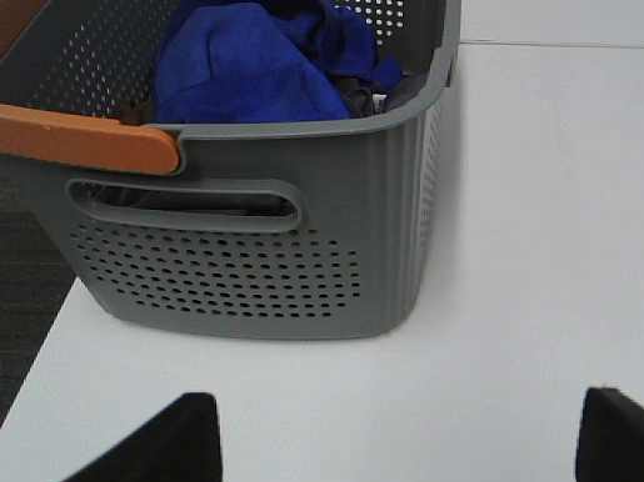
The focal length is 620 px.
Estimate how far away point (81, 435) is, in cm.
39.0
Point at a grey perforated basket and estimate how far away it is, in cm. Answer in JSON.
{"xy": [250, 250], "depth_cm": 34.6}
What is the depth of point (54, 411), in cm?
40.0
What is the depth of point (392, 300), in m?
0.403
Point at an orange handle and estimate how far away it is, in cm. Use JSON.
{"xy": [88, 137], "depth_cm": 28.2}
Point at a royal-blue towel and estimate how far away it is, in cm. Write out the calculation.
Pixel: (255, 64)
Opposite edges: (156, 61), (395, 61)
Apparent size = 395 − 156 = 239 px
Real size ≈ 21.0 cm
Distance from the camera = focal length × real size ÷ apparent size = 620 × 21.0 ÷ 239 = 54.5 cm
